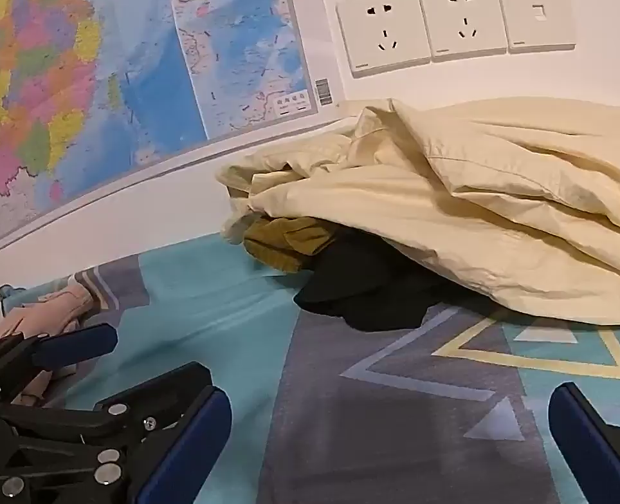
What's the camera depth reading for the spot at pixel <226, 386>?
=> 0.271 metres.
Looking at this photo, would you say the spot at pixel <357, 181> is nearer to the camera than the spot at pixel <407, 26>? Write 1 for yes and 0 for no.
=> 1
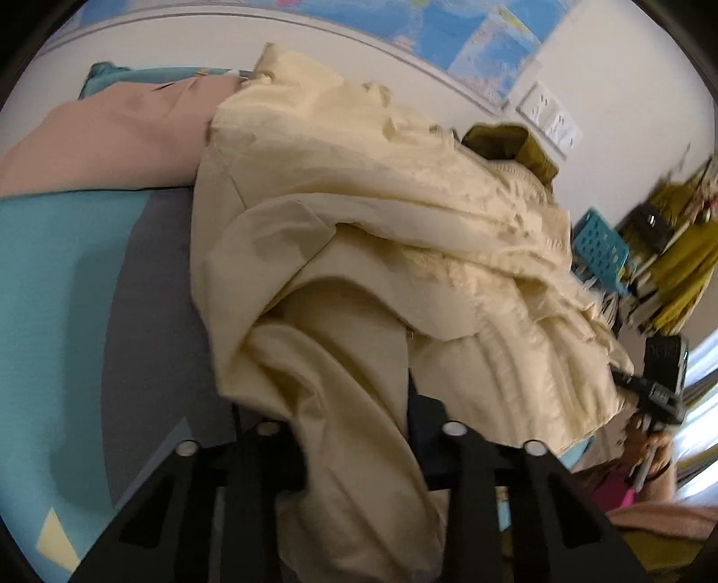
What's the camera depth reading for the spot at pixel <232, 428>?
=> 0.113 metres.
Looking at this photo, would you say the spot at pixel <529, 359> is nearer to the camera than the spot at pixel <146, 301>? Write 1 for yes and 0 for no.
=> 0
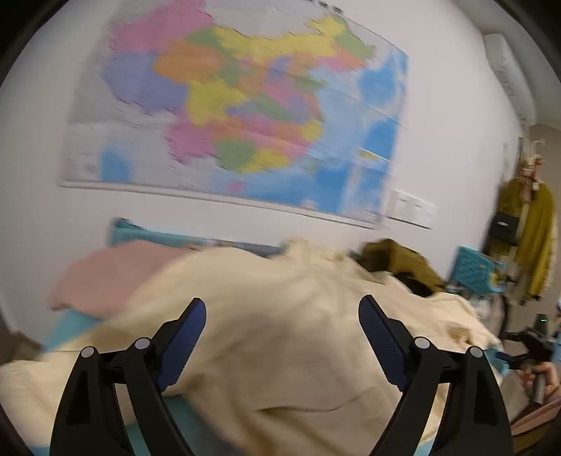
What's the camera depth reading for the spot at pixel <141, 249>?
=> 0.403 metres.
